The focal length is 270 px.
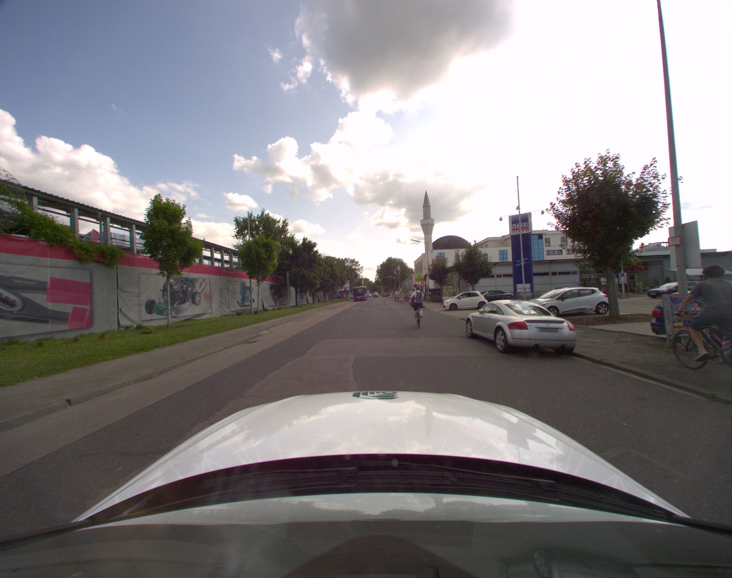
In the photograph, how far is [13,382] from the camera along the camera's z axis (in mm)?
5908

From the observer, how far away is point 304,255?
3478cm

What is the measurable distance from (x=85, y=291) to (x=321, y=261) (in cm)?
2669

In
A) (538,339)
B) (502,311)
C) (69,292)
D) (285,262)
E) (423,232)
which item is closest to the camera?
(538,339)

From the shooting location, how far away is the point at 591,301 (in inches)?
547

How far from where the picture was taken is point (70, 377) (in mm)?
6371

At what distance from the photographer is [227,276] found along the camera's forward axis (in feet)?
77.9

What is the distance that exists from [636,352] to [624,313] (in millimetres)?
9610

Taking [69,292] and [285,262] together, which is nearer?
[69,292]

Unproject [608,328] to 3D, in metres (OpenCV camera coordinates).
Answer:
(8.58, 1.47, 9.90)

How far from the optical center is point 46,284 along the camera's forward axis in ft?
35.5

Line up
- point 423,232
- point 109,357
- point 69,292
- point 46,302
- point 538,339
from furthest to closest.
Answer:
point 423,232, point 69,292, point 46,302, point 109,357, point 538,339

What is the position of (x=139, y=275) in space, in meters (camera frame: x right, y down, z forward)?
(-12.78, -0.64, 15.11)

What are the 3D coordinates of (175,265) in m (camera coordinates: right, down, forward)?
(-9.93, -1.08, 13.88)

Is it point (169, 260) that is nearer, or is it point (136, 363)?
point (136, 363)

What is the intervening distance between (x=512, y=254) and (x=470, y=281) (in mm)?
13735

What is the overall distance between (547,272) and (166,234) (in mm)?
47720

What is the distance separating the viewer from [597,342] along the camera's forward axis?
7584 mm

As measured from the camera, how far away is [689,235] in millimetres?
6092

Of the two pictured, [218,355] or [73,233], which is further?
[73,233]

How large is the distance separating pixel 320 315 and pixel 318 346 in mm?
15740

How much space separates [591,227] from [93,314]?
74.0 feet

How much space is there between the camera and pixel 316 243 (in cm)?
3630
